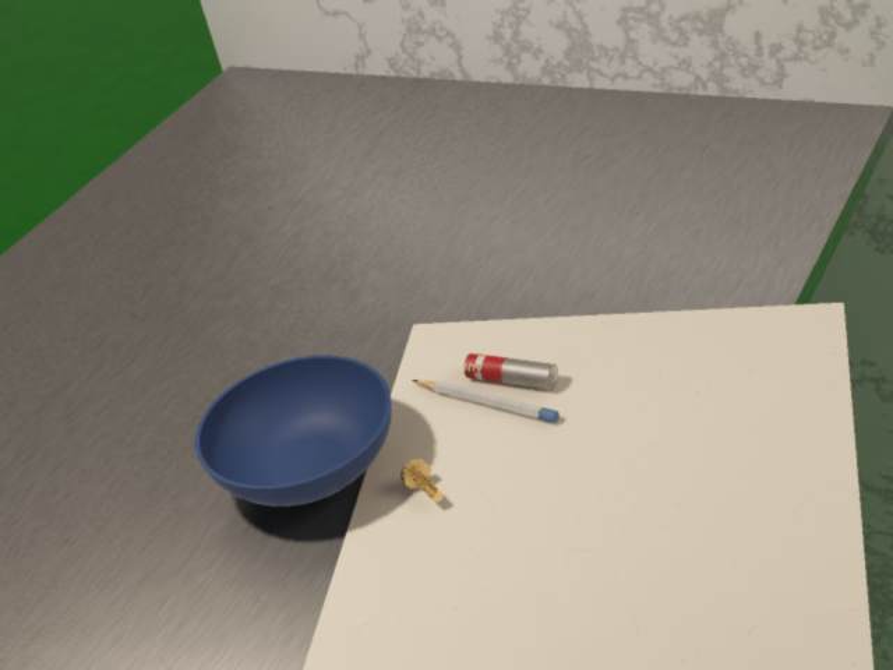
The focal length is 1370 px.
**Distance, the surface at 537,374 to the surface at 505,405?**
3 cm

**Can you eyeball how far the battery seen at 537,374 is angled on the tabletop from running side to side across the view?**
26°

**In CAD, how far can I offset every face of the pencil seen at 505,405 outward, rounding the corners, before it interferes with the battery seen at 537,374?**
1 cm

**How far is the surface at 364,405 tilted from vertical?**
39°

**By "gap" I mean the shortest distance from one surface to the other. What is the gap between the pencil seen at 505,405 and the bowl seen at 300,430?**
4 cm

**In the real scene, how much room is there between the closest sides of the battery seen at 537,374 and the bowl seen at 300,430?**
7 cm

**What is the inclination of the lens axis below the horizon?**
36°

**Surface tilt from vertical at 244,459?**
53°

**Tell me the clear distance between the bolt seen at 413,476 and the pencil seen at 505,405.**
7 cm

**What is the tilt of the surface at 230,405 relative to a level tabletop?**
73°

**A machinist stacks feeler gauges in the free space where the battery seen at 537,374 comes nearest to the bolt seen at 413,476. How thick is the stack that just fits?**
9 cm

